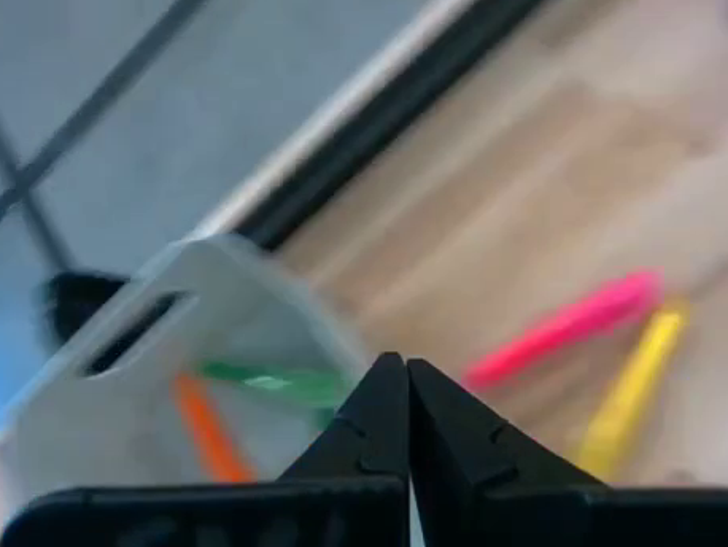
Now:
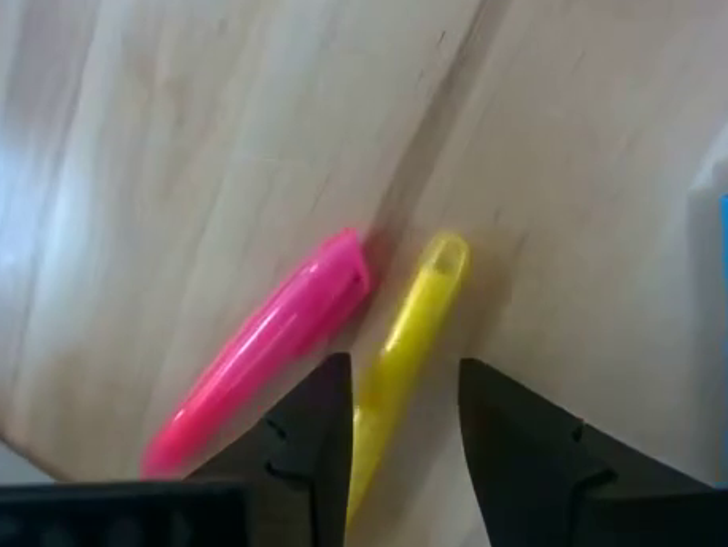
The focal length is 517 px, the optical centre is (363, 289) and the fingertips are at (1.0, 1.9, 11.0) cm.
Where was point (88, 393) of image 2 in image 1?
[430, 322]
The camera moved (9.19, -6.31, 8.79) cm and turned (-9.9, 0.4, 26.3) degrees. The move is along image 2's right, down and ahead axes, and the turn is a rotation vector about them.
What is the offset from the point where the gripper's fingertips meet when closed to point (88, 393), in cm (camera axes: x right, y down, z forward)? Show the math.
Same point in image 1: (430, 322)
Lens distortion: small
Without the rotation = (430, 322) rotated by (9.9, -0.4, -26.3) degrees = (414, 203)
Parallax in x = 414 - 88 = 326 px
Pixels from centre = 414 - 363 = 51 px
Depth = (focal length · move right - pixels from centre · move ahead) / parallax = (517 · 9.19 - 51 · 8.79) / 326 = (4751.23 - 448.29) / 326 = 4302.94 / 326 = 13.2 cm
Right of the camera = (x - centre x) · depth / focal length = (88 - 363) · 13.2 / 517 = -7.0 cm
Down from the camera = (y - centre y) · depth / focal length = (393 - 289) · 13.2 / 517 = 2.7 cm
From the fingertips = (right, down, depth) - fingertips = (-7.0, 2.7, 13.2) - (1.0, 1.9, 11.0) = (-8.0, 0.8, 2.2) cm
Between the fingers? no
